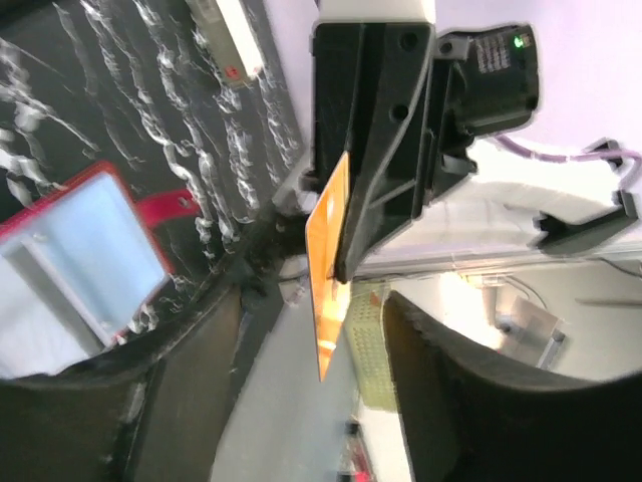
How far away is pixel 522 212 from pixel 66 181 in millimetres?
458

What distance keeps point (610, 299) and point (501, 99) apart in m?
0.910

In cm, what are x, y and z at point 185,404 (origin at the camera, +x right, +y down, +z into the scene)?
(-2.8, 3.5, 8.6)

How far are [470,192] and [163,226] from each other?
0.283 m

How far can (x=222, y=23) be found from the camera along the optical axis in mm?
421

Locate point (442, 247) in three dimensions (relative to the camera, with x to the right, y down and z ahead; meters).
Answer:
(0.263, 0.008, 0.802)

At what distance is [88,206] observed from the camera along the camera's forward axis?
258 millimetres

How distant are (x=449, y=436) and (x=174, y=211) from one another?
0.287 m

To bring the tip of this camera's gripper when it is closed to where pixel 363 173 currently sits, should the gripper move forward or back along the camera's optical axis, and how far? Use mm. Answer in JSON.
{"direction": "forward", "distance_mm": 22}

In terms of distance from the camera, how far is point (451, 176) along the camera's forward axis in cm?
32.3

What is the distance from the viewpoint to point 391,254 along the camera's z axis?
32.80 inches

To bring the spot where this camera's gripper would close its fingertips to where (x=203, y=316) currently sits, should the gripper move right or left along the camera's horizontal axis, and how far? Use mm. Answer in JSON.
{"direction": "left", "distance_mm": 28}

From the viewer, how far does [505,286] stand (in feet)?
2.887

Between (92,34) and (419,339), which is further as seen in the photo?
(92,34)

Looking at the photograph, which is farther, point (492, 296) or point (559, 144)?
point (492, 296)

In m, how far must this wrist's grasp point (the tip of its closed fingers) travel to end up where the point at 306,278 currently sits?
0.493

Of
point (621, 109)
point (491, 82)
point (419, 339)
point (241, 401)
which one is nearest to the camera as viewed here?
point (419, 339)

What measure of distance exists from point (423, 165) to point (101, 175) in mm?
215

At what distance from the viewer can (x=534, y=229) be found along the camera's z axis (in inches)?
17.93

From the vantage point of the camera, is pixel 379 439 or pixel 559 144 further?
pixel 379 439

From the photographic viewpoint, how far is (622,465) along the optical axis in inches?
1.43

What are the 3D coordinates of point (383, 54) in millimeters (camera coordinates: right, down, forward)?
(31, -84, 174)

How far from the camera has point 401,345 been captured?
10.9cm

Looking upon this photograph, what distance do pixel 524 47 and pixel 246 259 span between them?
1.129ft

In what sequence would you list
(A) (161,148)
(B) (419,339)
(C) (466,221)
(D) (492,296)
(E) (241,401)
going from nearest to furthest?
(B) (419,339) → (A) (161,148) → (E) (241,401) → (C) (466,221) → (D) (492,296)

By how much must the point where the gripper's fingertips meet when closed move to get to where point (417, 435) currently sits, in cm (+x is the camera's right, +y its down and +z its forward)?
(2.7, 2.7, -5.7)

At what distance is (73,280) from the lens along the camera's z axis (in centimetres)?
24.1
